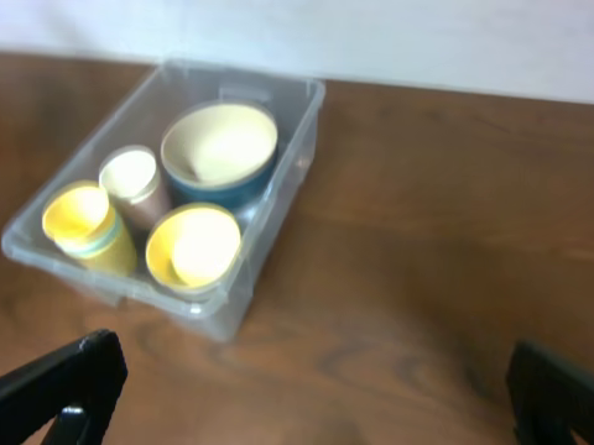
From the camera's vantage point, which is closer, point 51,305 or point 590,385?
point 590,385

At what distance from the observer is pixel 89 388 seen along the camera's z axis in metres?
0.087

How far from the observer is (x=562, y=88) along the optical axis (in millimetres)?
712

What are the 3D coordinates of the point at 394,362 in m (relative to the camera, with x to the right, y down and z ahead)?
(0.117, 0.169, 0.478)

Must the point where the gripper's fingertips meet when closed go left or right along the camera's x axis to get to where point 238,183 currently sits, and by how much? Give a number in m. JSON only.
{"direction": "left", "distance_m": 0.081}

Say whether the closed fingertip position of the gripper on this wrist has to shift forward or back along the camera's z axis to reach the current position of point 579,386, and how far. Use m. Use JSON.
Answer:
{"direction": "back", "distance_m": 0.029}

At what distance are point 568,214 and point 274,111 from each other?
1.570 feet

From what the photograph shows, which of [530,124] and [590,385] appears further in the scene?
[530,124]

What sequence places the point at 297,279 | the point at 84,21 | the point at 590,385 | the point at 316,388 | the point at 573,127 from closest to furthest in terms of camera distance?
the point at 590,385 → the point at 316,388 → the point at 297,279 → the point at 573,127 → the point at 84,21

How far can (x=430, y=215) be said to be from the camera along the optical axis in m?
0.600

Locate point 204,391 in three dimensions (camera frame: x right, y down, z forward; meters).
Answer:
(-0.108, 0.199, 0.477)

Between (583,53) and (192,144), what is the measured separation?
67.0 centimetres

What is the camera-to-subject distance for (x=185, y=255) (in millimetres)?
552

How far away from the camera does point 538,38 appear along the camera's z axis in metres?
0.658

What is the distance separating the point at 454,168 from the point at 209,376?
1.592 feet

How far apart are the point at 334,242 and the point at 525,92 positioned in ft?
1.604

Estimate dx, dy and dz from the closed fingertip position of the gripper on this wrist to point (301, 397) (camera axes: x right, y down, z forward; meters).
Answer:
(0.003, 0.168, 0.369)

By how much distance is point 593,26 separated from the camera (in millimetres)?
623

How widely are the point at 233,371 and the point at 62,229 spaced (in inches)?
10.44

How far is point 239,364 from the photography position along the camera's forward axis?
492 millimetres

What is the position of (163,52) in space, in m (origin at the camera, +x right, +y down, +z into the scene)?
(-0.284, -0.365, 0.864)

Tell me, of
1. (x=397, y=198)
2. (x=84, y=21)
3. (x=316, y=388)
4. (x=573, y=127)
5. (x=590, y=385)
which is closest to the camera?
(x=590, y=385)

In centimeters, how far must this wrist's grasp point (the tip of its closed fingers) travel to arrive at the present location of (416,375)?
42.4

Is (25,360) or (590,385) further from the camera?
(25,360)

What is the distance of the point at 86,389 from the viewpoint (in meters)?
0.086

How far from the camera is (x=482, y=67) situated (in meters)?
0.721

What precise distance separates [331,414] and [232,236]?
0.247 meters
